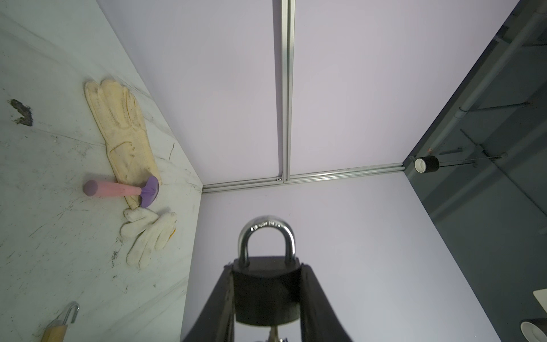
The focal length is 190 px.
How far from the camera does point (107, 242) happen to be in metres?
0.354

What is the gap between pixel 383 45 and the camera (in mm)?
500

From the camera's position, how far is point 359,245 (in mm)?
747

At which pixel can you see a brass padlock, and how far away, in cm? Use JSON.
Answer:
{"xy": [58, 325], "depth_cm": 26.4}

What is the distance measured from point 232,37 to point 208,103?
0.193m

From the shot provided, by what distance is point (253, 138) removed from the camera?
0.719 meters

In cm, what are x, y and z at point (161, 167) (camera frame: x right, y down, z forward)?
(-30.9, -0.3, 55.5)

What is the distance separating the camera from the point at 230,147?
74.2 centimetres

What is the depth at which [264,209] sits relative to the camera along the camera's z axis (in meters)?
0.853

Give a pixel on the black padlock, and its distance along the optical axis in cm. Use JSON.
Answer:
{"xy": [266, 293], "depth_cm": 9.0}

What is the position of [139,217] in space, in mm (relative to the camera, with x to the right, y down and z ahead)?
(-290, 103, 431)

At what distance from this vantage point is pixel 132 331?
0.391 m

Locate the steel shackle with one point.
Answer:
(266, 227)

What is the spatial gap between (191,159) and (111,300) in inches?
19.47

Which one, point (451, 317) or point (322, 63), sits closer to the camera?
point (322, 63)

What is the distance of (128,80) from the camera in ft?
1.484

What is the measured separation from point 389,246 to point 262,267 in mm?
831

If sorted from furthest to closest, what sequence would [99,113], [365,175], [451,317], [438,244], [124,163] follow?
[365,175] → [438,244] → [451,317] → [124,163] → [99,113]
